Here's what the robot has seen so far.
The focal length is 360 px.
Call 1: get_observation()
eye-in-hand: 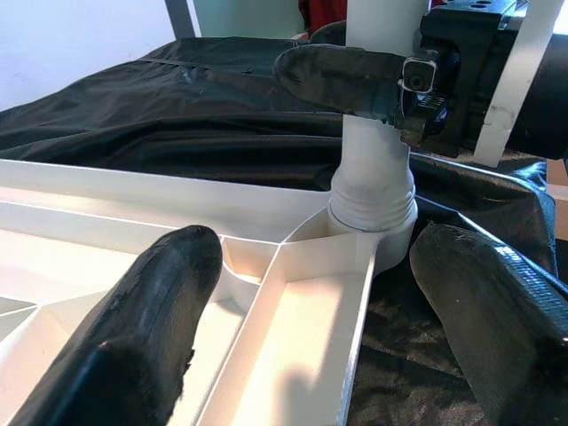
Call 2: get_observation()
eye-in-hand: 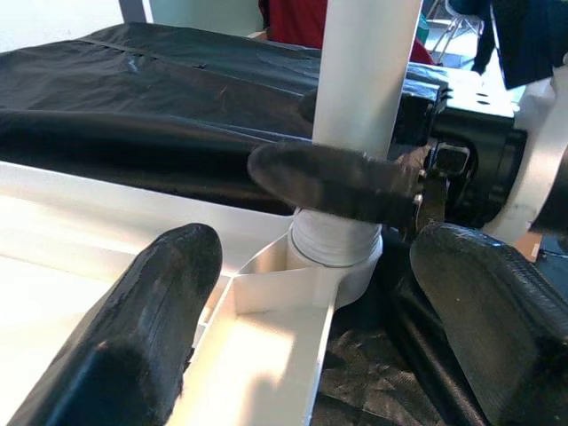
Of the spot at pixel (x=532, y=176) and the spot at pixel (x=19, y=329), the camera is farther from the spot at pixel (x=19, y=329).
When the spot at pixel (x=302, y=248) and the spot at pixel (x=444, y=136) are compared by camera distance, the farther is the spot at pixel (x=302, y=248).
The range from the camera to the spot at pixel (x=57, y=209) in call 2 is 24.4 cm.
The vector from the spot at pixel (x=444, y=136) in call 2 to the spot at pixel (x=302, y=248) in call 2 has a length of 9.1 cm.
